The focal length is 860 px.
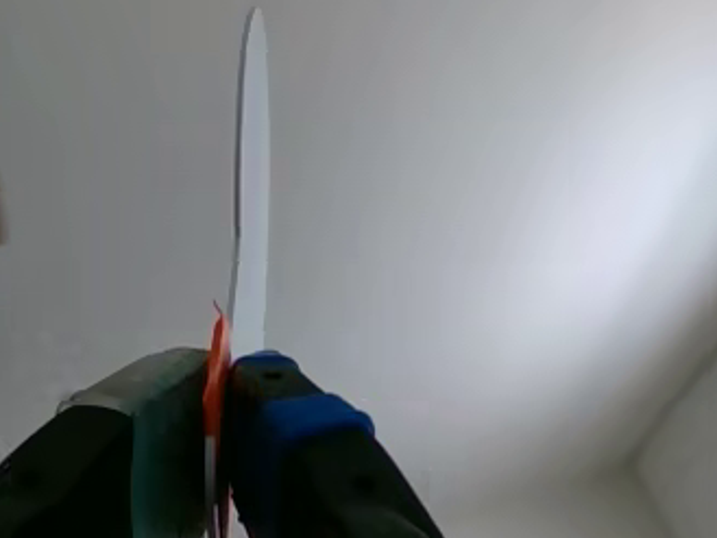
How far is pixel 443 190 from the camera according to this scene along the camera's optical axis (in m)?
1.408

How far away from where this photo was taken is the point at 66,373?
4.773 ft

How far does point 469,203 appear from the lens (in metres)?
1.454

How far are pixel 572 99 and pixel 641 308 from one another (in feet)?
2.411

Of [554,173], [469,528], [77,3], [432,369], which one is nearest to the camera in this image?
[77,3]

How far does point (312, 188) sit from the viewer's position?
4.279 ft

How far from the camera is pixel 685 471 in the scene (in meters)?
2.503

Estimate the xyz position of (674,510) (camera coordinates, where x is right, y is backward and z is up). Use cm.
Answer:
(96.6, -260.1, -74.0)

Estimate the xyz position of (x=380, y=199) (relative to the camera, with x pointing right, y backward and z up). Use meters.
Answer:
(0.033, -1.371, 0.108)

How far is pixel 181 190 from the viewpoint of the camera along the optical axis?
122.3cm

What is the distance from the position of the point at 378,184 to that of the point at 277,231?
0.173m

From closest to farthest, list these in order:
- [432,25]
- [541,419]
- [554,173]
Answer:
1. [432,25]
2. [554,173]
3. [541,419]

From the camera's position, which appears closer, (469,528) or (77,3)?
(77,3)

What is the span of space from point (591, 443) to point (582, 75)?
57.08 inches

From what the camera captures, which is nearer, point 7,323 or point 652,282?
point 7,323

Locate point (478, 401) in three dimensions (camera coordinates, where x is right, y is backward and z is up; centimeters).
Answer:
(28.4, -203.7, -31.8)

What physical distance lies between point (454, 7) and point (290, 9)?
0.219 metres

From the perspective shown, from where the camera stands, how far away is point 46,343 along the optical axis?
1.377 m

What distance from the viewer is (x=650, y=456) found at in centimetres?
264.7

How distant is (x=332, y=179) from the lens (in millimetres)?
1306

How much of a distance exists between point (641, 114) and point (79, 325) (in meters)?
0.966

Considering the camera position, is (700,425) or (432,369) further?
(700,425)

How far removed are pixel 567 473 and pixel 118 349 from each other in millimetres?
1659
